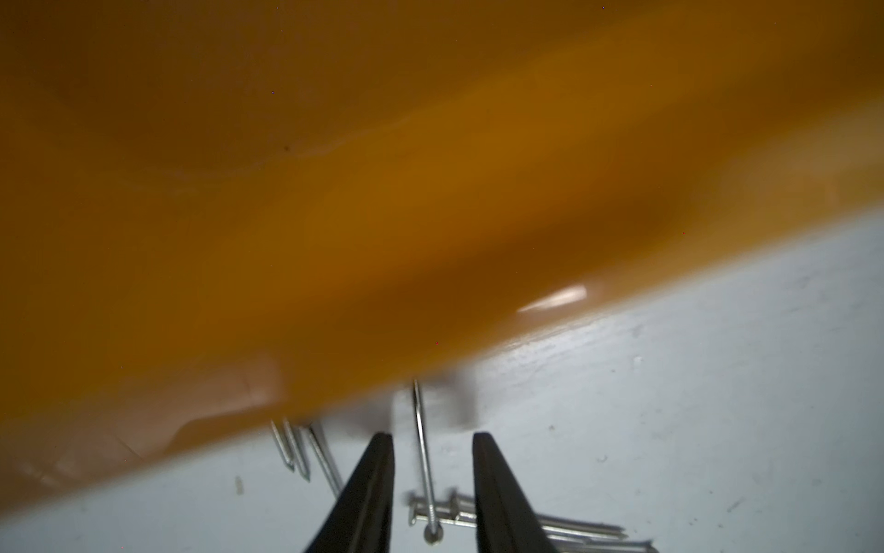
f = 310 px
Operator: side-to-side offset of the single nail at column 423, row 460 from fingertips
Robot: 0.5 centimetres left
Operator: In the image, to point at the single nail at column 423, row 460, up or down for the end effector?
Robot: down
